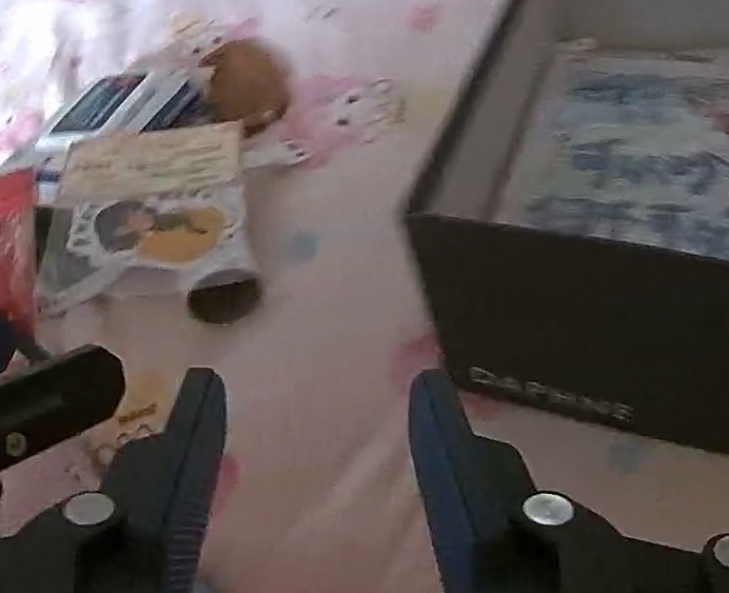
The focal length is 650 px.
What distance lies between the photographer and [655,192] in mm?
263

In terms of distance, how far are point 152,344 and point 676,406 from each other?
0.248 m

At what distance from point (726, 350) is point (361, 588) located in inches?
6.55

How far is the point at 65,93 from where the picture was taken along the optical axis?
45.8cm

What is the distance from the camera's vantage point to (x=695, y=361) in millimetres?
199

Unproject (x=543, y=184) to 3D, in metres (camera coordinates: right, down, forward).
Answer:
(0.082, -0.049, 0.285)

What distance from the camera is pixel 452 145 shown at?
0.229 m

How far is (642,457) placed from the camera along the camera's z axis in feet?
0.807

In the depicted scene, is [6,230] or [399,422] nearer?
[399,422]

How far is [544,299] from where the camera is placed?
0.687 feet

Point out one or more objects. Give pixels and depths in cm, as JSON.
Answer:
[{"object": "booklet", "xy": [692, 160], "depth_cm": 26.6}]

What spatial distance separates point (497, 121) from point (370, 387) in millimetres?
128

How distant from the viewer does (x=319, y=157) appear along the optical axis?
36.6cm

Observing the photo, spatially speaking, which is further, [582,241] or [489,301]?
[489,301]

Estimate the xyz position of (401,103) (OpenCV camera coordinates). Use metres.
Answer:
(0.023, -0.115, 0.379)

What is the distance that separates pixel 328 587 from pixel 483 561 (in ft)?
0.653

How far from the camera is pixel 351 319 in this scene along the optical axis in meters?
0.308

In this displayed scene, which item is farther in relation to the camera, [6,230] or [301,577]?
[6,230]
